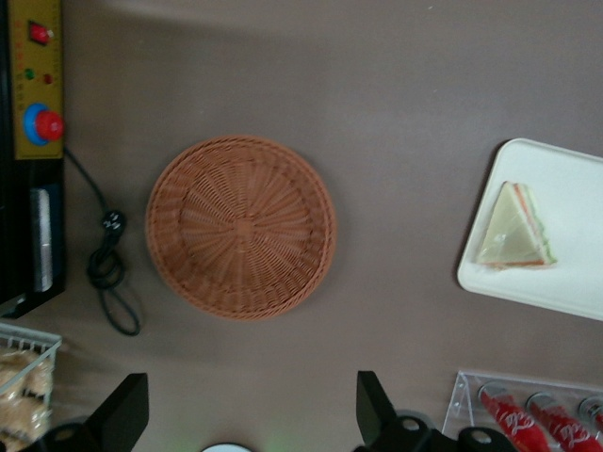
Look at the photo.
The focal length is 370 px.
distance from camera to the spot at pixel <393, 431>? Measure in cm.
10 cm.
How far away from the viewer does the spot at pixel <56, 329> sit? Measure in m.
0.66 m.
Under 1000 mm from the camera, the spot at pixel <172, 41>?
Yes.
